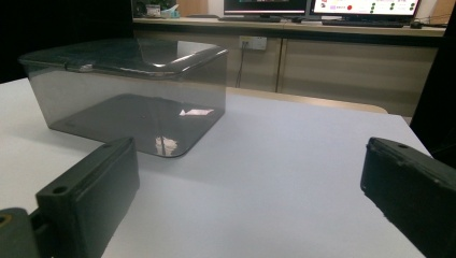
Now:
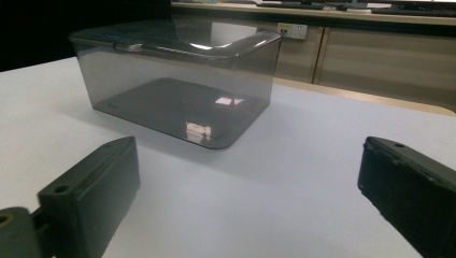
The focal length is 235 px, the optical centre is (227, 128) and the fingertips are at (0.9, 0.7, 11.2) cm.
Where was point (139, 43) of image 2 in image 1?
[89, 64]
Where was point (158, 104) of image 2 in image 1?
[115, 120]
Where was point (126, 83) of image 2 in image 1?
[81, 101]
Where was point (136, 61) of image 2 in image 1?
[90, 80]
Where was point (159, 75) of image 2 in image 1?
[118, 92]
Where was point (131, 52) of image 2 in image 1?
[83, 71]
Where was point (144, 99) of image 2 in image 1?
[101, 115]
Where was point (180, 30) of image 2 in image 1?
[132, 49]
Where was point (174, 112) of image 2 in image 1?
[133, 126]
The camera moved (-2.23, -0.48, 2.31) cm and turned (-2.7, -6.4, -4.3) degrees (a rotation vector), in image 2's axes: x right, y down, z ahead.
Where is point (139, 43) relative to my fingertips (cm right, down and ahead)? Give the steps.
Same point in image 1: (89, 64)
Lens distortion: small, but the point shifts too little to triangulate reliably
Estimated depth ≈ 23.7 cm
Right of the camera = (x - centre x) · depth / focal length = (139 - 227) · 23.7 / 235 = -8.9 cm
Down from the camera = (y - centre y) · depth / focal length = (43 - 128) · 23.7 / 235 = -8.6 cm
From the fingertips = (right, down, depth) - fingertips = (-8.9, -8.6, 23.7) - (0.9, 0.7, 11.2) = (-9.8, -9.3, 12.5) cm
Between the fingers? no
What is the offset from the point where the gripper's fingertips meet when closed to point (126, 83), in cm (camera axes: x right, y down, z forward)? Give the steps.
Same point in image 1: (81, 101)
Lens distortion: small
With the camera's turn undone = (81, 101) rotated by (2.7, 6.4, 4.3) degrees = (117, 82)
Shift in x = 117 - 126 = -9 px, too small to triangulate
Estimated depth ≈ 27.0 cm
Right of the camera = (x - centre x) · depth / focal length = (126 - 227) · 27.0 / 235 = -11.6 cm
Down from the camera = (y - centre y) · depth / focal length = (83 - 128) · 27.0 / 235 = -5.2 cm
From the fingertips = (right, down, depth) - fingertips = (-11.6, -5.2, 27.0) - (0.9, 0.7, 11.2) = (-12.5, -5.9, 15.8) cm
Between the fingers? no
